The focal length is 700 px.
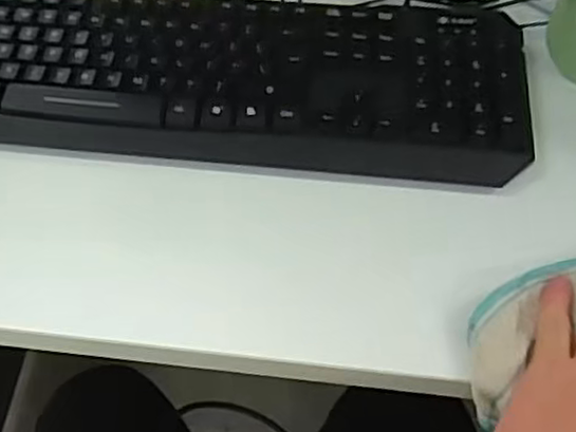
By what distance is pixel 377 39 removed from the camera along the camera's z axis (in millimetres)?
513

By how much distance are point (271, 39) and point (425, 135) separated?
131mm

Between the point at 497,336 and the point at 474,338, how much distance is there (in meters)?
0.012

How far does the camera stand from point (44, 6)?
51.6cm

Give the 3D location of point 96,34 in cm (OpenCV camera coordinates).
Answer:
(-14.0, -13.4, 50.3)

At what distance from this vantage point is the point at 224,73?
0.490 meters

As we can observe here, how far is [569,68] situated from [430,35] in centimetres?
10.1

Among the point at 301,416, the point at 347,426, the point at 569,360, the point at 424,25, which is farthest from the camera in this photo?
the point at 301,416

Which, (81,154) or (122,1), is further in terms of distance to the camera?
(122,1)

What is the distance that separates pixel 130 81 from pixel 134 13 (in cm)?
6.9

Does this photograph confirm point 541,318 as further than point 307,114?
No

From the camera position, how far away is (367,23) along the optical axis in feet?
1.707

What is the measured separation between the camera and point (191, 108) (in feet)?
1.559

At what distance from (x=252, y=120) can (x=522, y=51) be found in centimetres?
20.9

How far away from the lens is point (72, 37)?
0.500 m

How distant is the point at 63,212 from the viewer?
47.9 cm

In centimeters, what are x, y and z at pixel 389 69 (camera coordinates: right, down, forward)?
(7.0, -10.3, 50.1)

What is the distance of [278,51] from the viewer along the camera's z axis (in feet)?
1.648

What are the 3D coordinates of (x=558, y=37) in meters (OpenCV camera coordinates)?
(0.188, -0.126, 0.518)

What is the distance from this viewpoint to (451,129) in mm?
477

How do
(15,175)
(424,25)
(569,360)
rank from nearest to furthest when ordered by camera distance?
(569,360) < (15,175) < (424,25)

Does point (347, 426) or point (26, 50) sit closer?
point (26, 50)

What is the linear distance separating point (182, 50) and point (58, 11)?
0.344ft
